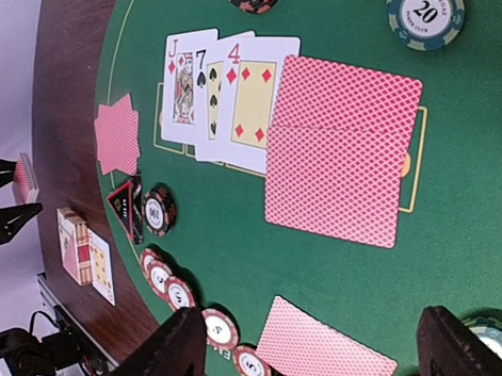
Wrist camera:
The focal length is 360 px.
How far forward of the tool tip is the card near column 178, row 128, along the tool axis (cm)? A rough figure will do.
19
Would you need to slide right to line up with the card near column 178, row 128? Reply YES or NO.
NO.
